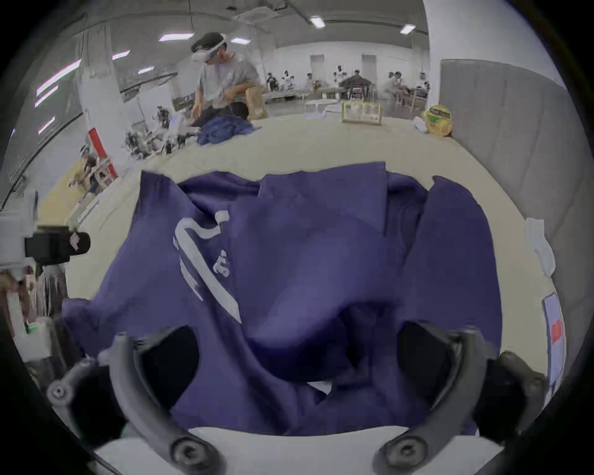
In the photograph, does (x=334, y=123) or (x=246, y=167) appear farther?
(x=334, y=123)

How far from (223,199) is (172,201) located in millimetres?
115

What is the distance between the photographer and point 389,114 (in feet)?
10.125

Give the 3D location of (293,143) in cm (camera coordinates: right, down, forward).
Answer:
(-0.9, -25.1, 42.7)

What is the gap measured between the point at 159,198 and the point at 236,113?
112.0cm

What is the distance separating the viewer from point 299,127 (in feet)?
1.817

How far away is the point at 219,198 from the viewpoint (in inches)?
9.34

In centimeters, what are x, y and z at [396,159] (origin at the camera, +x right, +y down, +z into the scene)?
(22.0, -17.4, 32.4)

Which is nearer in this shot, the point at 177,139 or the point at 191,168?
the point at 191,168

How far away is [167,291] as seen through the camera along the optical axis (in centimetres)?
17.0

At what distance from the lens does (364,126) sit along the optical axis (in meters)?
0.518

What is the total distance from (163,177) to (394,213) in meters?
0.426

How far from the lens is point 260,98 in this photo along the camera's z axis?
3.856ft

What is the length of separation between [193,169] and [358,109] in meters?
0.596

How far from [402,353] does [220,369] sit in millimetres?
139

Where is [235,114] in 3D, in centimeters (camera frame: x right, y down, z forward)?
(-44.4, -88.6, 101.4)

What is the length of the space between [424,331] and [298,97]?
331.60 inches

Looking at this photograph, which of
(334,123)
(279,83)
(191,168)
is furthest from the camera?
(279,83)

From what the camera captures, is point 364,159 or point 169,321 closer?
point 169,321

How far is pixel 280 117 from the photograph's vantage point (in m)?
0.759

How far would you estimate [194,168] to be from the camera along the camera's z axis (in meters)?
0.433

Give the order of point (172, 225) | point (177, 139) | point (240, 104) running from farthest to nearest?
point (240, 104) → point (177, 139) → point (172, 225)

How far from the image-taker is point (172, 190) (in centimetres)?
26.9
